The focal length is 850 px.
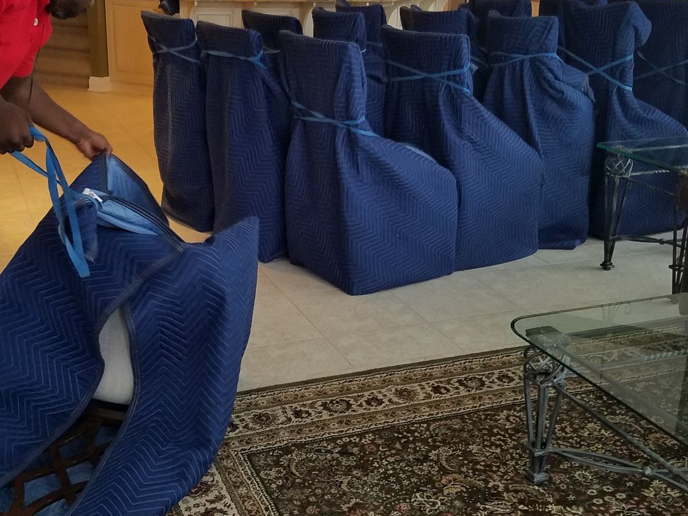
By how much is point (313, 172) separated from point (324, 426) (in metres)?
1.27

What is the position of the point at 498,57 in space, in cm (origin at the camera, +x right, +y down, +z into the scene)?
(66, -85, 364)

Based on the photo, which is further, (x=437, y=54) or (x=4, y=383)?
(x=437, y=54)

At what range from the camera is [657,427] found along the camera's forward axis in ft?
5.48

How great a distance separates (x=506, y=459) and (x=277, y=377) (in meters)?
0.73

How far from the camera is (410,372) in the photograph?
257cm

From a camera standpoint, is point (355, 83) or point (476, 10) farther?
point (476, 10)

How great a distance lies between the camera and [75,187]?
185 cm

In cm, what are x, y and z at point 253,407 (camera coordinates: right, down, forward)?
(-25, 41, 234)

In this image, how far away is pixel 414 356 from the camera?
270 centimetres

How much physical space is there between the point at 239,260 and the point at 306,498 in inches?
22.5

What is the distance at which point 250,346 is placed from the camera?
2.75 m

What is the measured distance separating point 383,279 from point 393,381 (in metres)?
0.75

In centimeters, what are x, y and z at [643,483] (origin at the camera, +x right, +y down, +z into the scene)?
(71, 54, 207)

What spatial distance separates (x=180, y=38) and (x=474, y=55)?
1.30 meters

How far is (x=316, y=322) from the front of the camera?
9.65ft

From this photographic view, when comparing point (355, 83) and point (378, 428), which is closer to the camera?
point (378, 428)

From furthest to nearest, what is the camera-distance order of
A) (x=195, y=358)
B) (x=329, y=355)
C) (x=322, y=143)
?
(x=322, y=143)
(x=329, y=355)
(x=195, y=358)

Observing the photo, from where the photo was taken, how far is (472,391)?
2.48 meters

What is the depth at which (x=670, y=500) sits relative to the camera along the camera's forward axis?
200 cm

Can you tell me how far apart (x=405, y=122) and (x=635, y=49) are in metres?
1.21

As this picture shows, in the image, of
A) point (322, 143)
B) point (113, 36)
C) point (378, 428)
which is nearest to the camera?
point (378, 428)

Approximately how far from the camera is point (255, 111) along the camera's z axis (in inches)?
134
